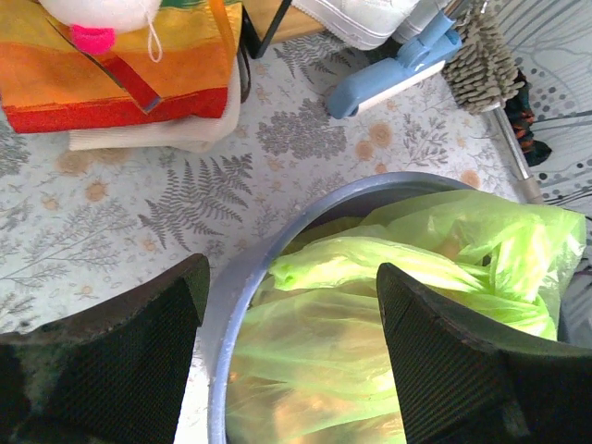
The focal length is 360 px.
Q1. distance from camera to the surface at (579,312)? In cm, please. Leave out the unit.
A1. 66.8

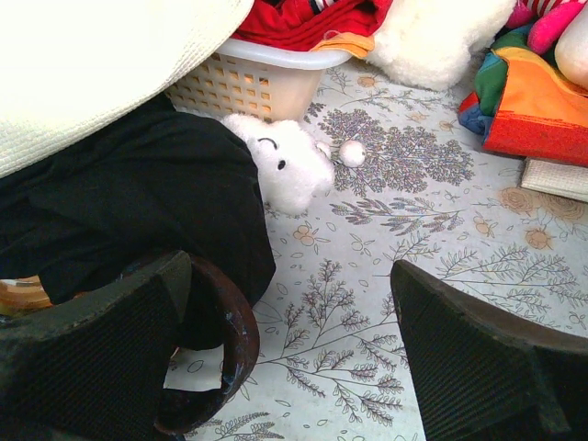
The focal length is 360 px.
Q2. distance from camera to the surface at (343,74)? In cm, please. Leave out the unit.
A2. 38.6

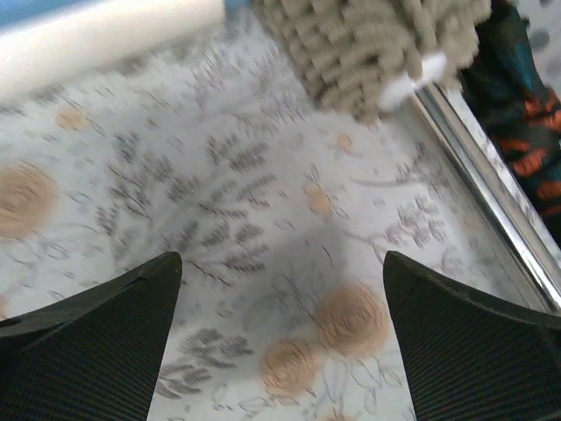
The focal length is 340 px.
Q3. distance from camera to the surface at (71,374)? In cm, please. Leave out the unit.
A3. 7.2

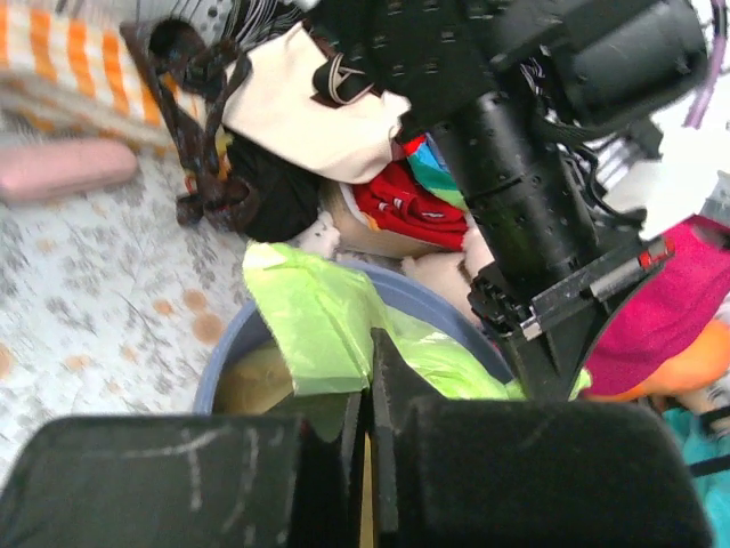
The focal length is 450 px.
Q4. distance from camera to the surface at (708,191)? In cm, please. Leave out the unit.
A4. 22.5

